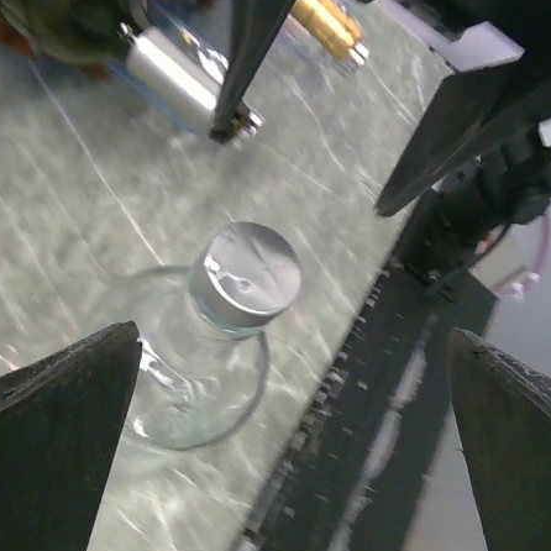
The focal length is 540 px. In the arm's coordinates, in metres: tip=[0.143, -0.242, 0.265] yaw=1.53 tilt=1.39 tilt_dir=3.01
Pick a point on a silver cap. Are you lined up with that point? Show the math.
Silver cap: at (243, 279)
Where the gripper would land if it went straight down: (130, 459)
Offset right in the picture ≈ -0.010 m, after correcting for the viewing angle (in raw pixels, the point is right of the landing spot)
Offset up in the picture ≈ 0.022 m
Picture right, in the arm's axes = (cos(yaw), sin(yaw)) = (cos(1.53), sin(1.53)) = (0.041, 0.999)
Picture up, in the arm's axes = (-sin(yaw), cos(yaw)) = (-0.999, 0.041)
Move = offset right × picture right + offset up × picture up = -0.010 × (0.041, 0.999) + 0.022 × (-0.999, 0.041) = (-0.022, -0.009) m
Goal = tip + move = (0.143, -0.242) + (-0.022, -0.009) = (0.121, -0.251) m
Distance to move = √((-0.022)² + (-0.009)²) = 0.024 m
Lined up (within 0.02 m)? 0.024 ≥ 0.02, so no
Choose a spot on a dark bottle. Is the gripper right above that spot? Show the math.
Dark bottle: at (80, 16)
Where the gripper would land if it went straight down: (130, 459)
Offset right in the picture ≈ -0.085 m
Offset up in the picture ≈ 0.195 m
Picture right, in the arm's axes = (cos(yaw), sin(yaw)) = (cos(1.53), sin(1.53)) = (0.041, 0.999)
Picture up, in the arm's axes = (-sin(yaw), cos(yaw)) = (-0.999, 0.041)
Move = offset right × picture right + offset up × picture up = -0.085 × (0.041, 0.999) + 0.195 × (-0.999, 0.041) = (-0.198, -0.077) m
Goal = tip + move = (0.143, -0.242) + (-0.198, -0.077) = (-0.055, -0.319) m
Distance to move = √((-0.198)² + (-0.077)²) = 0.212 m
Lined up (within 0.02 m)? 0.212 ≥ 0.02, so no
